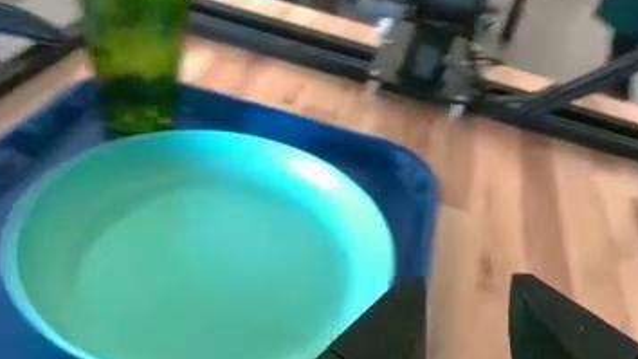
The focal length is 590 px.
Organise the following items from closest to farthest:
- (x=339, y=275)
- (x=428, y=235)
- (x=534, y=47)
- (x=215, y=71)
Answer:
(x=339, y=275)
(x=428, y=235)
(x=215, y=71)
(x=534, y=47)

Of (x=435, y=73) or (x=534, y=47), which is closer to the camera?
(x=435, y=73)

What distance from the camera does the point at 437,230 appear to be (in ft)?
1.750

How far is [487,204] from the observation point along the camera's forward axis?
57.8 cm

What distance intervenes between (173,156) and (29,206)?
127 mm

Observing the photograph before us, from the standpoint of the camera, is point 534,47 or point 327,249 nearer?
point 327,249

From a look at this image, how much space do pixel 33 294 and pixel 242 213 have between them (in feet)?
0.548

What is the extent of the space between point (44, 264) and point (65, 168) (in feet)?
0.265

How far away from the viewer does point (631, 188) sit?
0.650 meters

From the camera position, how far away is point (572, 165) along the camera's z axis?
670mm

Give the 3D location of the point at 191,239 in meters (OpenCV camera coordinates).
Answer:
(-0.094, 0.046, 0.466)

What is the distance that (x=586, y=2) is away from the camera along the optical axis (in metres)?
3.857

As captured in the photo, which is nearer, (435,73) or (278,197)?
(278,197)

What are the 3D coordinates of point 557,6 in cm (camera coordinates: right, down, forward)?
(156.5, -114.3, 366.5)

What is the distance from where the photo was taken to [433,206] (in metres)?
0.525

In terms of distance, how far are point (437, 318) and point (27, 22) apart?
1.616 feet

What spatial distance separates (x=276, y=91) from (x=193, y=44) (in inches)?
5.22

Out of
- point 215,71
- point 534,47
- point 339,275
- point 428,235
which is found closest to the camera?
point 339,275

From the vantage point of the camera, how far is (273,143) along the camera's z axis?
52.5 centimetres

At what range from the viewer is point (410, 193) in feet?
1.840

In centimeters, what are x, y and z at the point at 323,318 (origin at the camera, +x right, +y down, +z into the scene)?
(0.4, 9.9, 41.9)

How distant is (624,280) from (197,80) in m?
0.497

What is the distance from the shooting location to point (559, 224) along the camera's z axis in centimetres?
57.0
